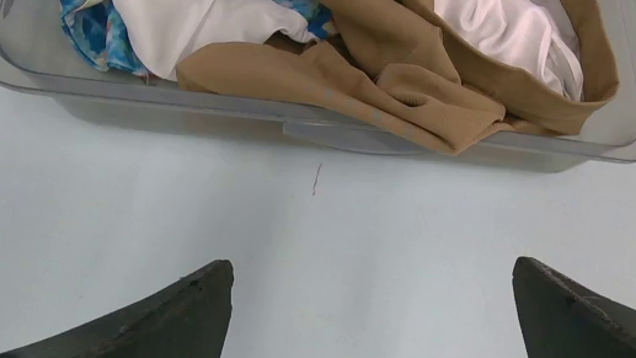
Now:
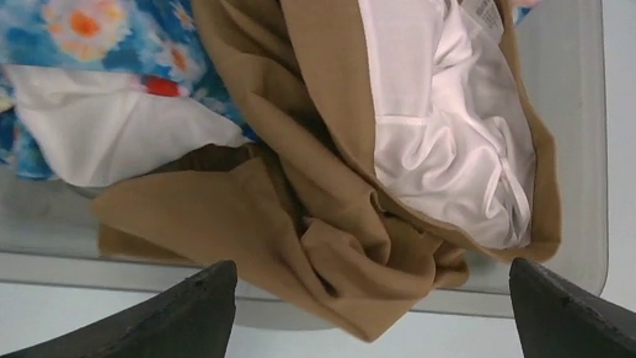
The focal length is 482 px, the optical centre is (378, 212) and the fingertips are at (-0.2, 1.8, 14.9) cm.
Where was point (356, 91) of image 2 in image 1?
out of view
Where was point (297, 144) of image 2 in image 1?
out of view
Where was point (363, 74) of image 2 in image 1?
out of view
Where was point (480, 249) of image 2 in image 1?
[544, 89]
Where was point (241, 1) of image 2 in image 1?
out of view
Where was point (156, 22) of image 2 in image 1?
out of view
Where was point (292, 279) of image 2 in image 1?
[374, 108]
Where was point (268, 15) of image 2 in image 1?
out of view
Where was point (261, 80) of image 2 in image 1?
out of view
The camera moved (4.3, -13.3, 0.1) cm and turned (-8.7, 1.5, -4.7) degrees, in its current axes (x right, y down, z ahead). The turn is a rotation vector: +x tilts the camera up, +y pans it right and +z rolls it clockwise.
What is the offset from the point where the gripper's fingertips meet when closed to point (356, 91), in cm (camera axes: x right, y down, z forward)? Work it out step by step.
Match in image 1: out of view, so can't triangulate
Depth by eye ~ 26.7 cm
Right of the camera = (x - centre x) * depth / focal length = (356 - 378) * 26.7 / 482 = -1.2 cm
Down from the camera = (y - centre y) * depth / focal length = (91 - 212) * 26.7 / 482 = -6.7 cm
Offset = (right, down, depth) - fingertips = (-1.2, -6.7, 26.7) - (-0.2, 1.8, 14.9) = (-1.0, -8.5, 11.8) cm
Between the fingers? no
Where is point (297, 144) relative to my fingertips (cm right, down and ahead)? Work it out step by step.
Match in image 1: out of view, so can't triangulate
Depth by eye ~ 26.5 cm
Right of the camera = (x - centre x) * depth / focal length = (297 - 378) * 26.5 / 482 = -4.5 cm
Down from the camera = (y - centre y) * depth / focal length = (144 - 212) * 26.5 / 482 = -3.7 cm
Offset = (right, down, depth) - fingertips = (-4.5, -3.7, 26.5) - (-0.2, 1.8, 14.9) = (-4.3, -5.5, 11.6) cm
Between the fingers? no
